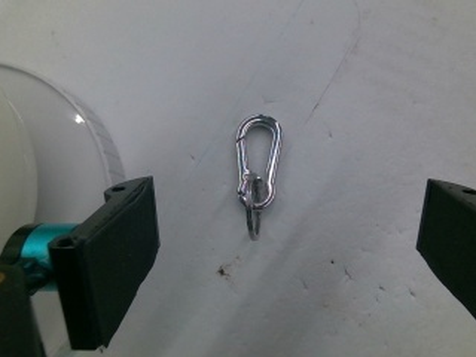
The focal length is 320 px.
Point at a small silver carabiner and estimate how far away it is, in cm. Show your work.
Location: (250, 182)
Edges: (259, 115), (259, 225)
Span in the image = 225 - 115 = 110 px
Actual span ≈ 5.5 cm
Distance from the camera = focal length · actual span / span in the image = 320 · 5.5 / 110 = 16.0 cm
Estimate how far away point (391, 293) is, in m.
0.147
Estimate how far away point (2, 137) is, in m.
0.103
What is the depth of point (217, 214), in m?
0.156
